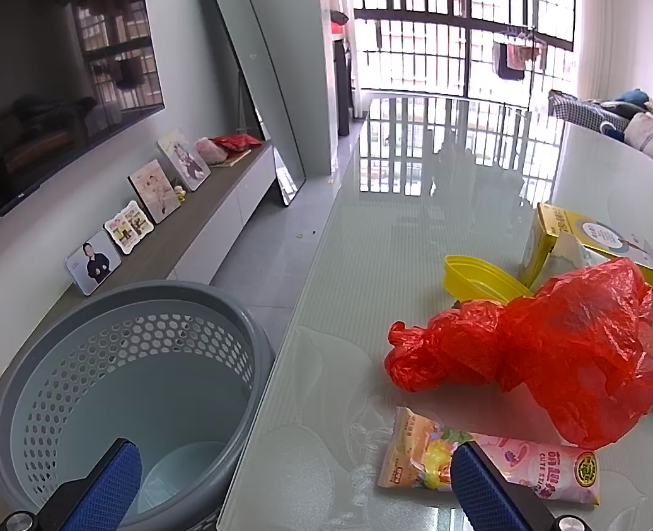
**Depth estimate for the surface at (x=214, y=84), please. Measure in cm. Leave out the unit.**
179.9

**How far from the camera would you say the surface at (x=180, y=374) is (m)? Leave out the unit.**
0.411

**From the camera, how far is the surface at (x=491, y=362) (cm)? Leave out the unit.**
19.2

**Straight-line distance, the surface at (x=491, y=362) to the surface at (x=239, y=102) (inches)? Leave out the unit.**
88.4

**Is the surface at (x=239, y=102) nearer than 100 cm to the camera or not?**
No

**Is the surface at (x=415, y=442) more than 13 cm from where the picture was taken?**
Yes

